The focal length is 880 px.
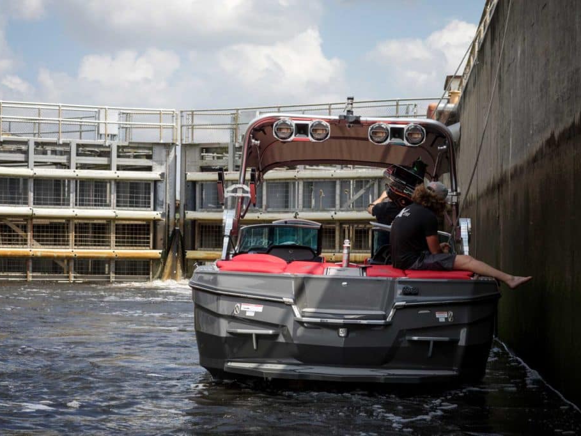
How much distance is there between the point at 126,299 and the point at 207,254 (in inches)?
303

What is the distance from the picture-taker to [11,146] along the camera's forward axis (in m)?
29.1

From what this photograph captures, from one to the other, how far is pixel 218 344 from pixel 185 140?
22552 millimetres

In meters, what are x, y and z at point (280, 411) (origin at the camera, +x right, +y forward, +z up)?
(-0.08, 7.30, -1.61)

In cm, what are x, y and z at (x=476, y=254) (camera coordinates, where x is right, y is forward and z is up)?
(312, 1476, -61)

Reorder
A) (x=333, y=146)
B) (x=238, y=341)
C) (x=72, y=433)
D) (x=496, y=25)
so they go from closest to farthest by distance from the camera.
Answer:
(x=72, y=433) → (x=238, y=341) → (x=333, y=146) → (x=496, y=25)

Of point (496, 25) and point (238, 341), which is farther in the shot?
point (496, 25)

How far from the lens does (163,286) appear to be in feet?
89.0

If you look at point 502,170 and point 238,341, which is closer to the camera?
point 238,341

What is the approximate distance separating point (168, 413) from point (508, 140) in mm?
5858

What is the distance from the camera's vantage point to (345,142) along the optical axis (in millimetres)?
10518

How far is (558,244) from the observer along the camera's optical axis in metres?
7.22

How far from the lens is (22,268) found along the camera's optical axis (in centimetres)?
2921

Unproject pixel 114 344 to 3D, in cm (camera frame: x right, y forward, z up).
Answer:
(-245, 1214, -175)

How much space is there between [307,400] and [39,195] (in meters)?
22.5

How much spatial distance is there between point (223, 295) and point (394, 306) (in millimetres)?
1482

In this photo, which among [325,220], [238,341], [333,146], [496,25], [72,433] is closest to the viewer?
[72,433]

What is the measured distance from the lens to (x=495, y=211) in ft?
40.2

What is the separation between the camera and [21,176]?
27.8 meters

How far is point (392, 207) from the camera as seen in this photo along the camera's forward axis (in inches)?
379

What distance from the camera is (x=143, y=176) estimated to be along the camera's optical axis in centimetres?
2861

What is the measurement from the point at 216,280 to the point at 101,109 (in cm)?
2290

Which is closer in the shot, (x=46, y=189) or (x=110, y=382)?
(x=110, y=382)
